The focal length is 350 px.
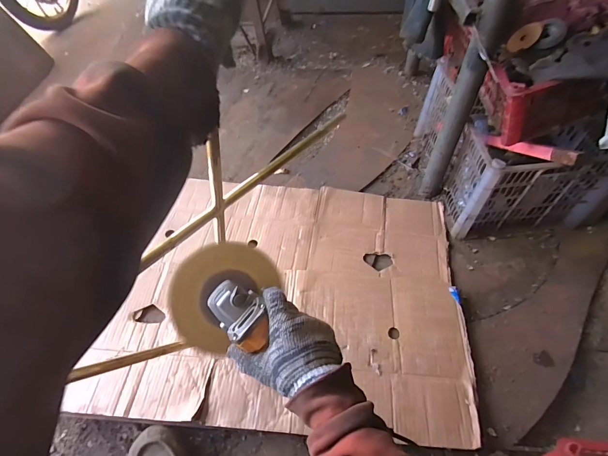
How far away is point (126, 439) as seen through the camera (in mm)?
648

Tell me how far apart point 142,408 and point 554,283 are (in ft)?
2.956

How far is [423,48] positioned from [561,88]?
1.370ft

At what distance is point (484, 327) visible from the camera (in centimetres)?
72.4

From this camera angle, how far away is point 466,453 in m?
0.606

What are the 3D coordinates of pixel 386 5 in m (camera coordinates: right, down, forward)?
(0.326, -0.885, 1.371)

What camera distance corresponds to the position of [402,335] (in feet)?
2.348

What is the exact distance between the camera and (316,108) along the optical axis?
1.129m

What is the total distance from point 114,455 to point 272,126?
2.952 ft

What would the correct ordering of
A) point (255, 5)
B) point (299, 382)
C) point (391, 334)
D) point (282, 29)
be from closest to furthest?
1. point (299, 382)
2. point (391, 334)
3. point (255, 5)
4. point (282, 29)

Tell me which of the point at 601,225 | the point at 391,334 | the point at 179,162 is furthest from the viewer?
the point at 601,225

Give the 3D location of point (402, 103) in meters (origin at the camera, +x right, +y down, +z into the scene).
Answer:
(0.319, -0.400, 1.111)

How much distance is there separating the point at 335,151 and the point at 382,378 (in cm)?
64.7

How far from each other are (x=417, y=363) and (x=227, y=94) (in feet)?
3.518

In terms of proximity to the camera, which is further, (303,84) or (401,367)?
(303,84)

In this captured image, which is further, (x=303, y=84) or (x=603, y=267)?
(x=303, y=84)

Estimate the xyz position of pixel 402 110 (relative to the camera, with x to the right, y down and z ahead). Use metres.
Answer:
(0.312, -0.373, 1.093)

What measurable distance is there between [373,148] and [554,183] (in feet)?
1.519

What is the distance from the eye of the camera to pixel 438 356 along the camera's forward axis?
68.9 centimetres

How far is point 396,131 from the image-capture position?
105.2cm

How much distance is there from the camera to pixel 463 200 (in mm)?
810

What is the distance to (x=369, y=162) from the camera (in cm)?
100.0

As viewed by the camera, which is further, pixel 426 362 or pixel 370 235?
pixel 370 235
